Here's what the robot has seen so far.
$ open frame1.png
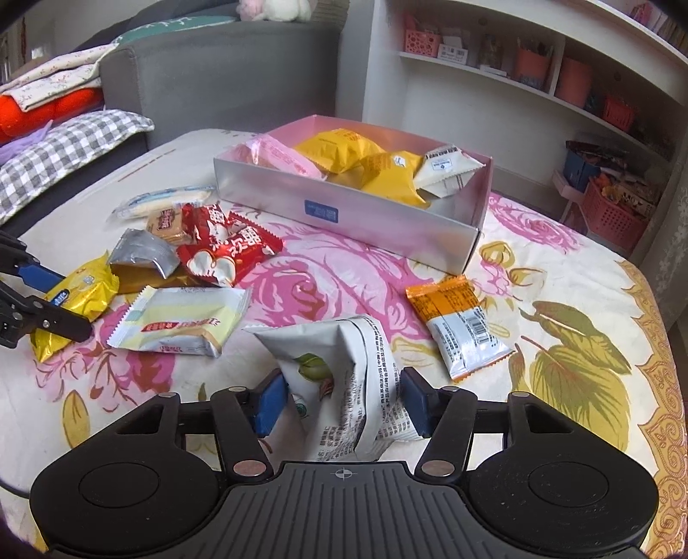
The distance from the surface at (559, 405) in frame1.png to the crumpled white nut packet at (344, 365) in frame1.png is 15.5 centimetres.
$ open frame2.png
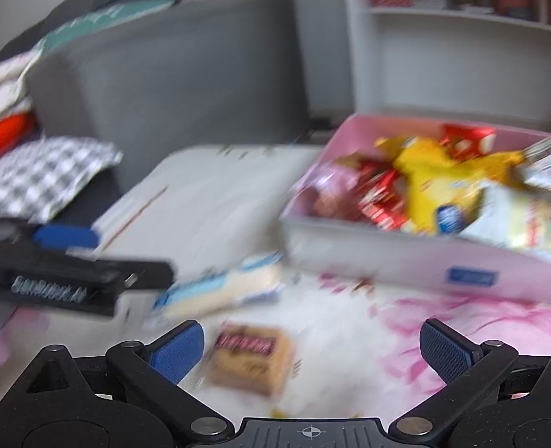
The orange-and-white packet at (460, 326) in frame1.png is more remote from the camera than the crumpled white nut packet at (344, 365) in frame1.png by 7.8 centimetres.
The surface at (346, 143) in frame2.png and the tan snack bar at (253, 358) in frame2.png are 24.1 centimetres apart.
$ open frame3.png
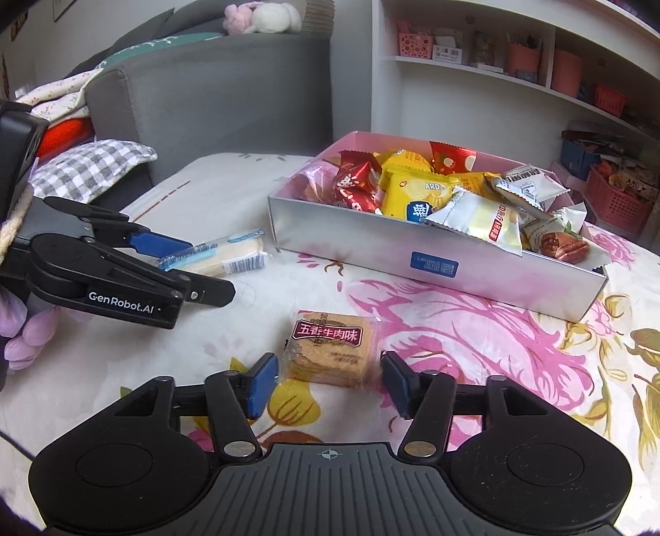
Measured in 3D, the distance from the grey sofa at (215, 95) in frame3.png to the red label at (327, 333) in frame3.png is 58.9 centimetres.
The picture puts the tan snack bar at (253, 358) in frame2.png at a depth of 17.5 centimetres.
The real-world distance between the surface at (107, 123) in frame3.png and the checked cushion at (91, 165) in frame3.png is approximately 16.7 centimetres.
